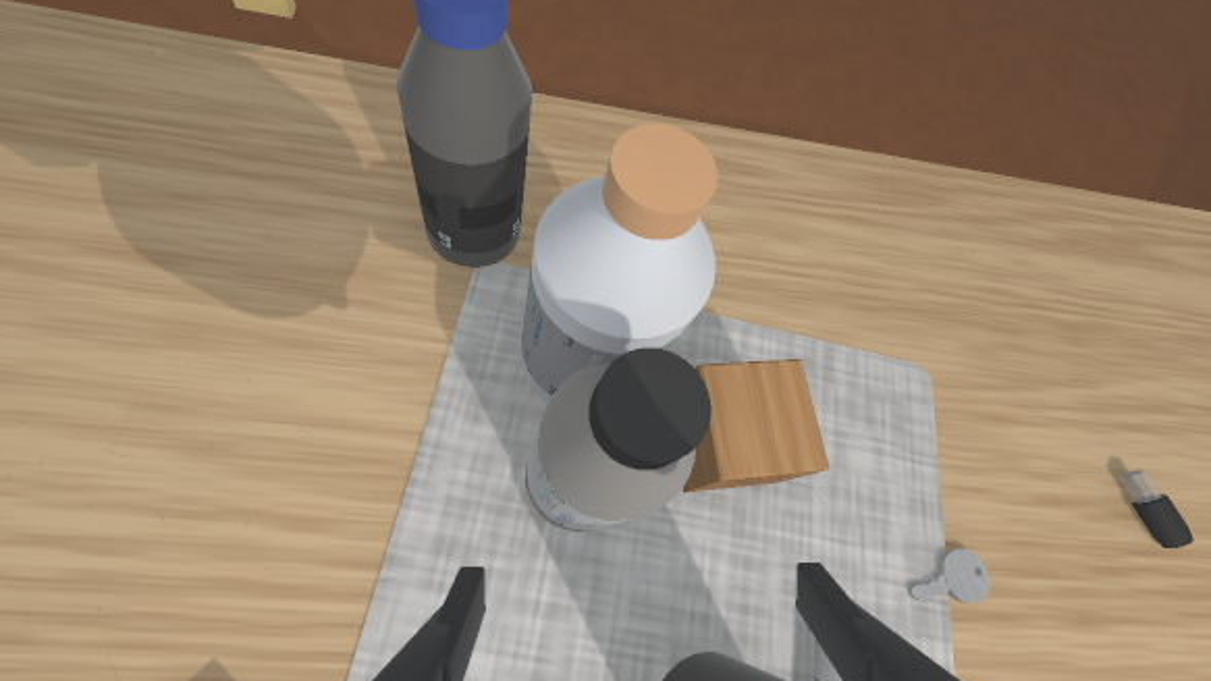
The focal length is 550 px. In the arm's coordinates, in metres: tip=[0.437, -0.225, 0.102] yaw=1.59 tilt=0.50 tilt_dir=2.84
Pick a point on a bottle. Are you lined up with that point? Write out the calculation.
Bottle: at (630, 426)
Spot straight below the gripper: (562, 570)
Gap right in the image ≈ 0.002 m
Gap up in the image ≈ 0.036 m
Image right, in the arm's axes = (cos(yaw), sin(yaw)) = (cos(1.59), sin(1.59)) = (-0.019, 1.000)
Image up, in the arm's axes = (-sin(yaw), cos(yaw)) = (-1.000, -0.019)
Move = gap right · image right + gap up · image up = 0.002 · (-0.019, 1.000) + 0.036 · (-1.000, -0.019) = (-0.036, 0.001) m
New position = tip + move = (0.437, -0.225) + (-0.036, 0.001) = (0.401, -0.224) m
Distance to move = √((-0.036)² + 0.001²) = 0.036 m
Lined up (within 0.02 m)? 0.036 ≥ 0.02, so no
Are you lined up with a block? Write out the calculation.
Block: at (757, 426)
Spot straight below the gripper: (562, 570)
Gap right in the image ≈ 0.077 m
Gap up in the image ≈ 0.057 m
Image right, in the arm's axes = (cos(yaw), sin(yaw)) = (cos(1.59), sin(1.59)) = (-0.019, 1.000)
Image up, in the arm's axes = (-sin(yaw), cos(yaw)) = (-1.000, -0.019)
Move = gap right · image right + gap up · image up = 0.077 · (-0.019, 1.000) + 0.057 · (-1.000, -0.019) = (-0.058, 0.076) m
New position = tip + move = (0.437, -0.225) + (-0.058, 0.076) = (0.379, -0.149) m
Distance to move = √((-0.058)² + 0.076²) = 0.096 m
Lined up (within 0.02 m)? 0.096 ≥ 0.02, so no
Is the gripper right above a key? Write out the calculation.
Key: at (956, 578)
Spot straight below the gripper: (562, 570)
Gap right in the image ≈ 0.196 m
Gap up in the image ≈ -0.006 m
Image right, in the arm's axes = (cos(yaw), sin(yaw)) = (cos(1.59), sin(1.59)) = (-0.019, 1.000)
Image up, in the arm's axes = (-sin(yaw), cos(yaw)) = (-1.000, -0.019)
Move = gap right · image right + gap up · image up = 0.196 · (-0.019, 1.000) + (-0.006) · (-1.000, -0.019) = (0.002, 0.196) m
New position = tip + move = (0.437, -0.225) + (0.002, 0.196) = (0.439, -0.029) m
Distance to move = √(0.002² + 0.196²) = 0.196 m
Lined up (within 0.02 m)? 0.196 ≥ 0.02, so no
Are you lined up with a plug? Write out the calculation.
Plug: at (1158, 511)
Spot straight below the gripper: (562, 570)
Gap right in the image ≈ 0.325 m
Gap up in the image ≈ 0.025 m
Image right, in the arm's axes = (cos(yaw), sin(yaw)) = (cos(1.59), sin(1.59)) = (-0.019, 1.000)
Image up, in the arm's axes = (-sin(yaw), cos(yaw)) = (-1.000, -0.019)
Move = gap right · image right + gap up · image up = 0.325 · (-0.019, 1.000) + 0.025 · (-1.000, -0.019) = (-0.031, 0.325) m
New position = tip + move = (0.437, -0.225) + (-0.031, 0.325) = (0.406, 0.100) m
Distance to move = √((-0.031)² + 0.325²) = 0.326 m
Lined up (within 0.02 m)? 0.326 ≥ 0.02, so no
